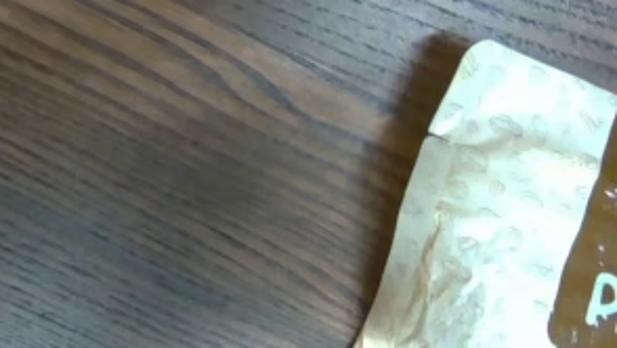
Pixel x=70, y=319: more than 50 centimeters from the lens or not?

no

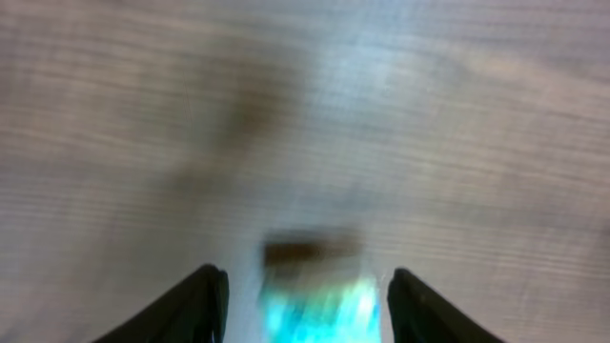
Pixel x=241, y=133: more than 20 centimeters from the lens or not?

no

